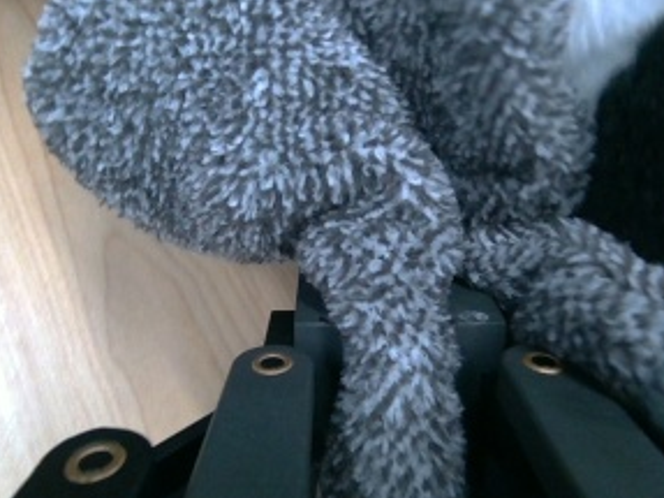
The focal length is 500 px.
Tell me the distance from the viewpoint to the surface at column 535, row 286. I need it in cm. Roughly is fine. 8 cm or so.
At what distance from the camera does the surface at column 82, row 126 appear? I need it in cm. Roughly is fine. Close to 9 cm.
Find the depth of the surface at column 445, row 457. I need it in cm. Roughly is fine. Roughly 7 cm.
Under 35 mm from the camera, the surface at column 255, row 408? Nope.
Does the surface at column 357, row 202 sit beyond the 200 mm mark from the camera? Nope.
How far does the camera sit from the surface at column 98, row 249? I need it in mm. Looks like 137 mm.
